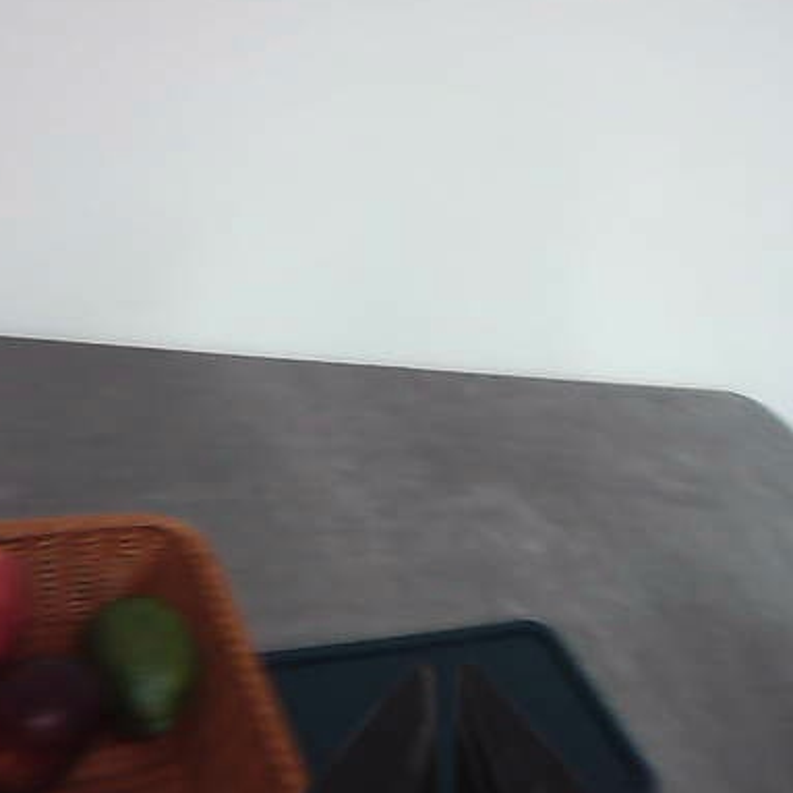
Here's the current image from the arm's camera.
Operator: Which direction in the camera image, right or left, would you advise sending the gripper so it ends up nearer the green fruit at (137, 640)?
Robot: left
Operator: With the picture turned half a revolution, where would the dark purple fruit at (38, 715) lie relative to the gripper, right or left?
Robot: right
